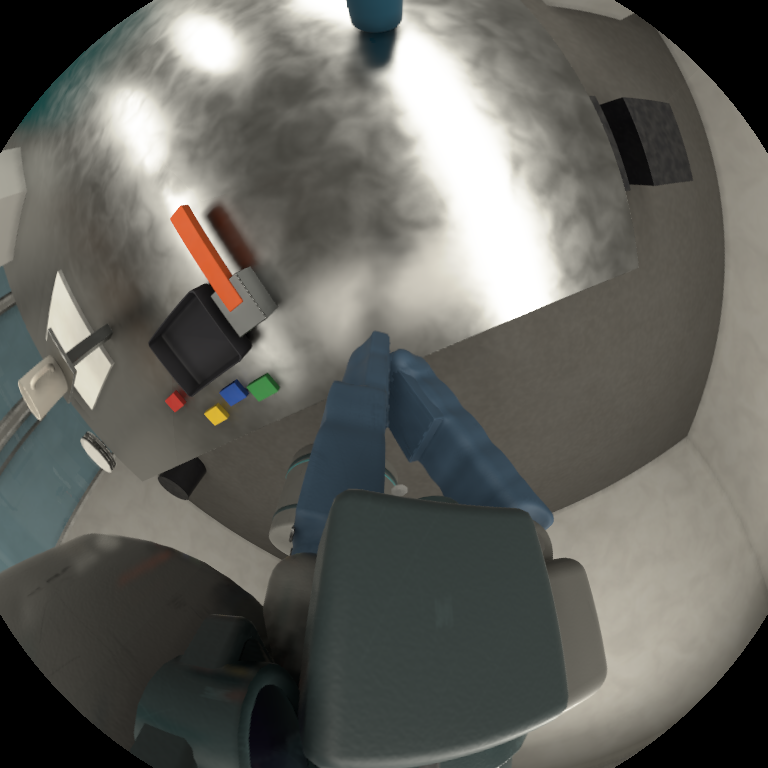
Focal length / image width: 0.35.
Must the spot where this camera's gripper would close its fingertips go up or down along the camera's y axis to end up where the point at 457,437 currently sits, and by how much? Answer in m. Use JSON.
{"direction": "down", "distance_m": 0.033}

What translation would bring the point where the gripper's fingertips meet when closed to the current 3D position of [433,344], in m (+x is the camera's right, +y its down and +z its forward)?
(0.077, -0.047, 0.257)

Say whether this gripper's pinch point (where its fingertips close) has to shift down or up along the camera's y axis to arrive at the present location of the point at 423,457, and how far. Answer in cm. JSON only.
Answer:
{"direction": "down", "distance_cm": 4.5}

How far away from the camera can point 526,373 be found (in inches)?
57.90

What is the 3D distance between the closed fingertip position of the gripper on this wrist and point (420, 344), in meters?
0.27

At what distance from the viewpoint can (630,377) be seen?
144.3 centimetres

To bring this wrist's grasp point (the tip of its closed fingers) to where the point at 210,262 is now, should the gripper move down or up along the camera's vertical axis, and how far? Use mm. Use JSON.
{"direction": "up", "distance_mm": 152}

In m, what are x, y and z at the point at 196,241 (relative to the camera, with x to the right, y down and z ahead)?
(-0.256, -0.194, 0.269)

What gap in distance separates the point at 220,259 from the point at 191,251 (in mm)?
48

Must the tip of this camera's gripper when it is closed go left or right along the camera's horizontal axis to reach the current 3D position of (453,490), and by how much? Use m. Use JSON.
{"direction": "right", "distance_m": 0.027}

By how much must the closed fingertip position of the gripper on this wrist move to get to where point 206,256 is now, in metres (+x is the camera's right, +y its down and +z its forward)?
(-0.241, -0.160, 0.133)

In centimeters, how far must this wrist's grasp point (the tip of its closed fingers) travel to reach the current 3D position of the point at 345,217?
26.0

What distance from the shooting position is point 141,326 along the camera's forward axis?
38.9 centimetres

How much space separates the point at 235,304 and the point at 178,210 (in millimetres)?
172

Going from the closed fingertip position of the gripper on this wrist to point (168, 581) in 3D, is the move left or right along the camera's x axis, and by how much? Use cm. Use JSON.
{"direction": "left", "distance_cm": 3.1}

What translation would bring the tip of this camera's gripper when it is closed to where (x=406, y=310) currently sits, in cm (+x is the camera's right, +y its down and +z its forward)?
(3.3, -9.2, 22.8)

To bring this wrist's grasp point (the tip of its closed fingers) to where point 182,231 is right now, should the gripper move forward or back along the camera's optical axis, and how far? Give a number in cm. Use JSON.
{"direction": "forward", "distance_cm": 10.8}

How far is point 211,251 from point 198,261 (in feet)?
0.08

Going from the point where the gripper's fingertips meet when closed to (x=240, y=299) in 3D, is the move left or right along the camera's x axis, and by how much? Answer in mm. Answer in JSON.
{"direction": "left", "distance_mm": 196}

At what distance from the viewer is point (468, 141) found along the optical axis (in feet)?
0.77
